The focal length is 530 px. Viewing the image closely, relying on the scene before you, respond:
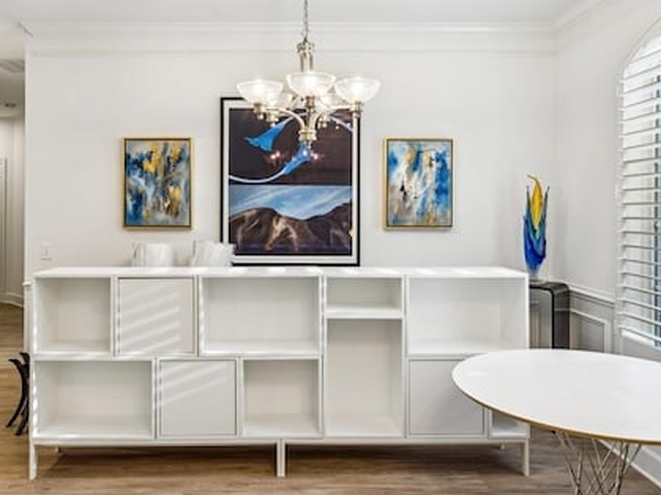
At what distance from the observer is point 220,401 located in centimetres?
288

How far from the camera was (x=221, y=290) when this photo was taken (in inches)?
119

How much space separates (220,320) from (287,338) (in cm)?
40

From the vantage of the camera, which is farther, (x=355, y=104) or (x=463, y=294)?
(x=463, y=294)

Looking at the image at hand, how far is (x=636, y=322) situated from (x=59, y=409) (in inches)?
131

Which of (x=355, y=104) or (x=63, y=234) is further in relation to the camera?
(x=63, y=234)

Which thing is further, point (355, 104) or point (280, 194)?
point (280, 194)

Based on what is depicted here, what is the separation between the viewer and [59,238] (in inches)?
152

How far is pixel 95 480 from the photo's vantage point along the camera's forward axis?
2.83 m

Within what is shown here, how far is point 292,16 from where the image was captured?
3704 mm

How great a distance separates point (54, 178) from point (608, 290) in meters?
3.88

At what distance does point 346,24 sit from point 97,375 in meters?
2.92

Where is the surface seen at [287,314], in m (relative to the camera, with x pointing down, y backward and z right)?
(0.38, -3.10, -0.25)

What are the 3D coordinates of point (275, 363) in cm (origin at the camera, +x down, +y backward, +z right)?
(67, -313, -33)

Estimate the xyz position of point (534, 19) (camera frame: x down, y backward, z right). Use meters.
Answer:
(-1.66, -3.94, 1.47)

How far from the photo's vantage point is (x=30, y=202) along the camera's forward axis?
12.6ft

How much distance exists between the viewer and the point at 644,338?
3.12 m

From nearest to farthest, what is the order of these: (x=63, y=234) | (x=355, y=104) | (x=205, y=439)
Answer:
(x=355, y=104) → (x=205, y=439) → (x=63, y=234)

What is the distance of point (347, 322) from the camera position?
3173mm

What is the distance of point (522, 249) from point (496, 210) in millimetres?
358

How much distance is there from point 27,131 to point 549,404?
12.6 feet

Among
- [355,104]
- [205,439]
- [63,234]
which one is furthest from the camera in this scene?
[63,234]

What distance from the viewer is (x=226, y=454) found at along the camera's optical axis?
3170mm
